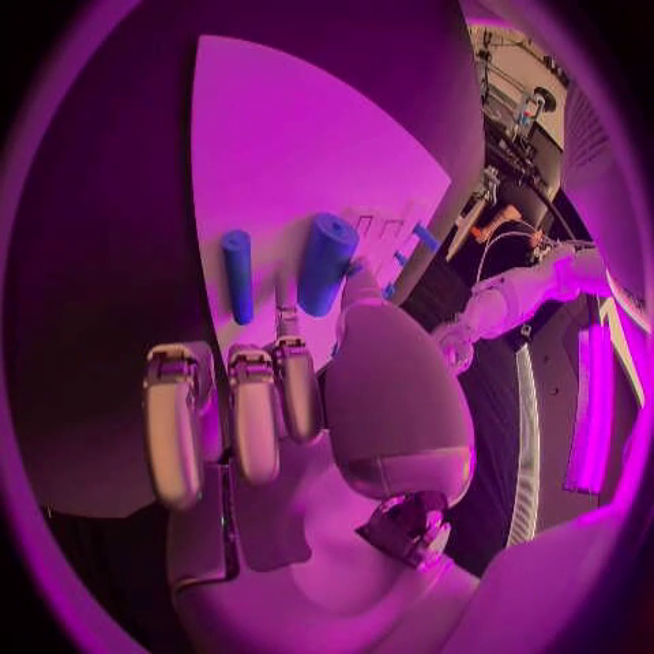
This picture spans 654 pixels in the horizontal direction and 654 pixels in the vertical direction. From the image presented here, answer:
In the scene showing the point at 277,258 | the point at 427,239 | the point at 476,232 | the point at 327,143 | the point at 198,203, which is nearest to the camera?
the point at 198,203

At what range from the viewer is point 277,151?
7.4cm

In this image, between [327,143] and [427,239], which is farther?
[427,239]

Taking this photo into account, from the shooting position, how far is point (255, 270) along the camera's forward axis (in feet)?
0.376

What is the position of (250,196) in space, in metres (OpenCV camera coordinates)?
(-0.037, -0.053, 0.081)

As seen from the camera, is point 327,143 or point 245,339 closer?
point 327,143

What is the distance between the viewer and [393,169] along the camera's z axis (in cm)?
13.8

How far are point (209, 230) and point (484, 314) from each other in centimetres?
47.8

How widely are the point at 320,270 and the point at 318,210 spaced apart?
34 millimetres

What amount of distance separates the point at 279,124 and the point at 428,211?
30.0 centimetres

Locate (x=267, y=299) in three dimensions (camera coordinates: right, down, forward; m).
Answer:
(-0.043, -0.017, 0.141)

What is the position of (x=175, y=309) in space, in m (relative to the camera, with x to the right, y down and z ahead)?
(-0.090, -0.008, 0.091)

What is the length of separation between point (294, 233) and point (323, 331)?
0.161 meters

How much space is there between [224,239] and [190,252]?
0.020 m

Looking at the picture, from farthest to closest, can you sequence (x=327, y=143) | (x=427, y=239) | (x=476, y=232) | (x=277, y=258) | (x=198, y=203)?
(x=476, y=232) > (x=427, y=239) > (x=277, y=258) > (x=327, y=143) > (x=198, y=203)

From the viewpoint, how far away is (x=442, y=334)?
39.6cm

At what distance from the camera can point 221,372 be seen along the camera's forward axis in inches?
6.24

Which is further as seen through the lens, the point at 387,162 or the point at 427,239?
the point at 427,239

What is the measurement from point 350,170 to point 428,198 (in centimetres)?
19.8

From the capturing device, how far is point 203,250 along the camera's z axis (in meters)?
0.080

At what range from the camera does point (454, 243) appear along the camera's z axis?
1348 mm

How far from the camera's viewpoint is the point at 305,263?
0.135 m

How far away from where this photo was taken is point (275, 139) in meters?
0.069
